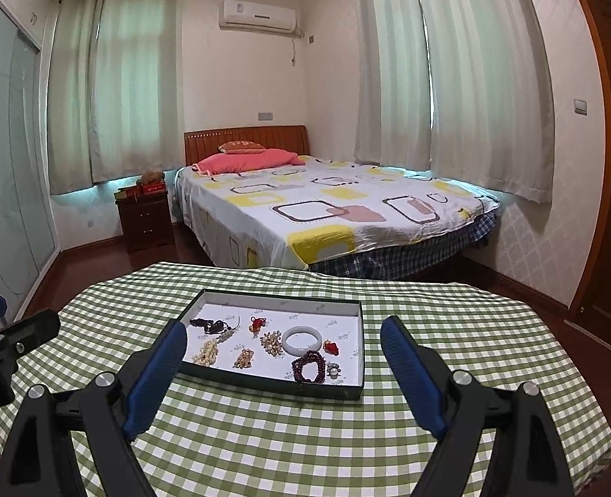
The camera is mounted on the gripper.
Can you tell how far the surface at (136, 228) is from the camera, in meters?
1.95
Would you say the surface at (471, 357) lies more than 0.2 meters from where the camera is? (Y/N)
Y
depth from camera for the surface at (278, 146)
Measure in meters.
2.78
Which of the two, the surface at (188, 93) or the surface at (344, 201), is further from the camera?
surface at (188, 93)
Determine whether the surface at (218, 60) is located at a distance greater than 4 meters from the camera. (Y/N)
N
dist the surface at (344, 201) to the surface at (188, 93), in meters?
2.08
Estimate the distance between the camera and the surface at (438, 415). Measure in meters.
0.07
